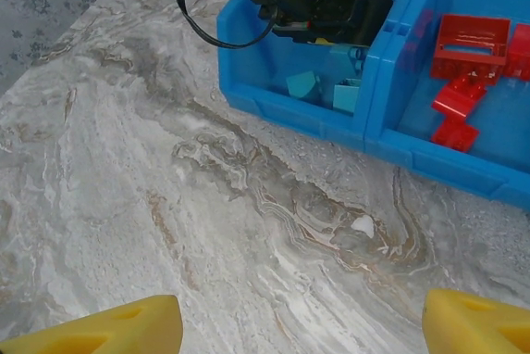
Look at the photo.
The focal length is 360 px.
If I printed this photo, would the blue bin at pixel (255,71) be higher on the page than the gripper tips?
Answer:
Yes.
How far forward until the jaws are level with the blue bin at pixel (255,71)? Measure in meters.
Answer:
0.322 m more.
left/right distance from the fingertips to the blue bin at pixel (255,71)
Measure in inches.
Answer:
1.7 in left, more or less.
